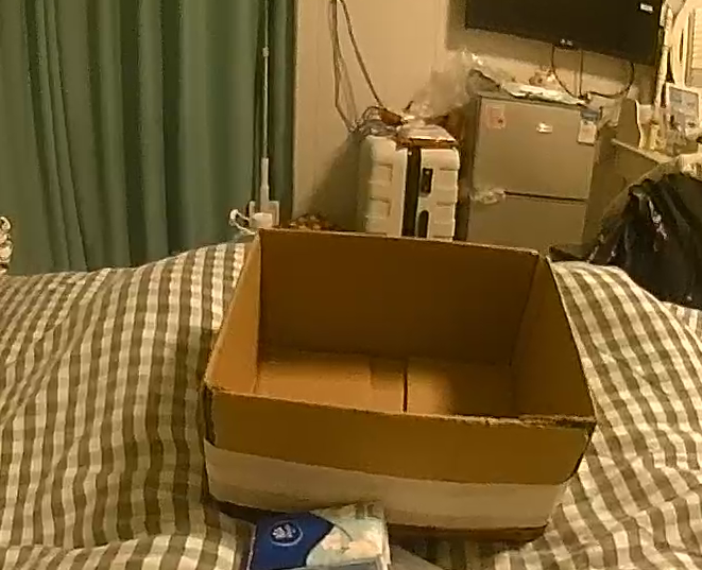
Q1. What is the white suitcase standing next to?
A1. The white suitcase is next to the small fridge.

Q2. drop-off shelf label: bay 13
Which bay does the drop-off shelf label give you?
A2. Bay 13

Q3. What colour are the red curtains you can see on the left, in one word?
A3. Green

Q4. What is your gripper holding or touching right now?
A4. No gripper can be seen in view, and nothing is visibly being held.

Q5. Let me know the depth of the spot at pixel column 468, row 156. Round it.
A5. approximately 1.9m

